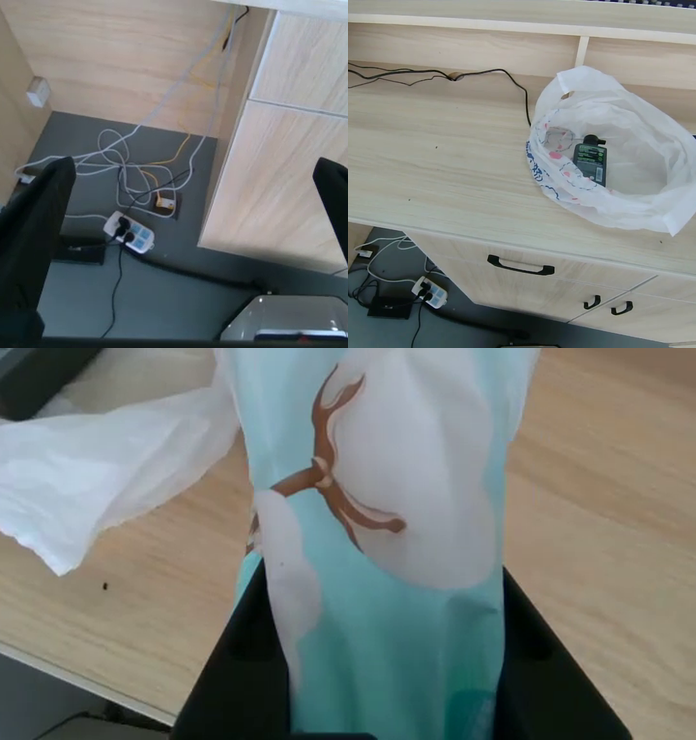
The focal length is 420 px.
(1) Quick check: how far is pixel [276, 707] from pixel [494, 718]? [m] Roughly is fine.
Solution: 0.04 meters
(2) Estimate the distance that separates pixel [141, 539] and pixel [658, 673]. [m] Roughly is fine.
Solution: 0.34 meters
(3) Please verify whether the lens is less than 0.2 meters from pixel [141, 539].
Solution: no
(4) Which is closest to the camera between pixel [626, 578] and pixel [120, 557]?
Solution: pixel [120, 557]
